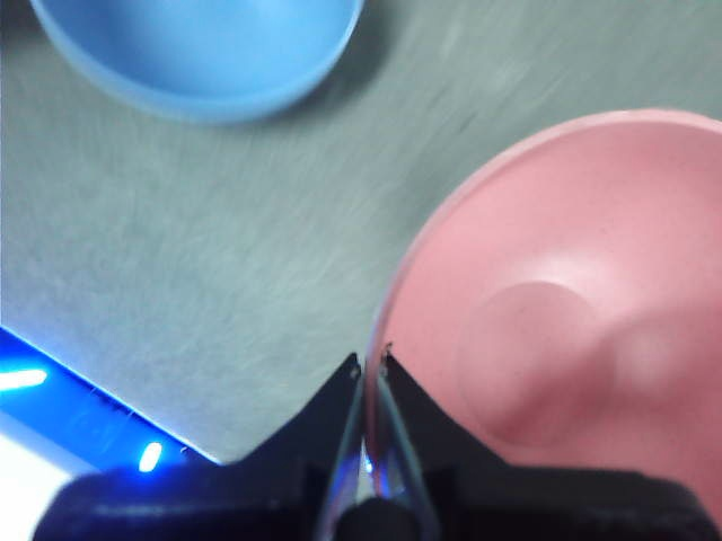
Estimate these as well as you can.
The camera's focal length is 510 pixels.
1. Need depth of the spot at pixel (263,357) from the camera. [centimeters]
29.5 cm
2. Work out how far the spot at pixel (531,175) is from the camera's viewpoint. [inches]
5.8 in
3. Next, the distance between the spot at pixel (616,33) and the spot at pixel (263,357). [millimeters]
326 mm
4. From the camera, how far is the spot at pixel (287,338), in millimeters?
299 mm
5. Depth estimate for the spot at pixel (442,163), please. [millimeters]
326 mm
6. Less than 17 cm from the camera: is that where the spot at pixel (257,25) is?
No
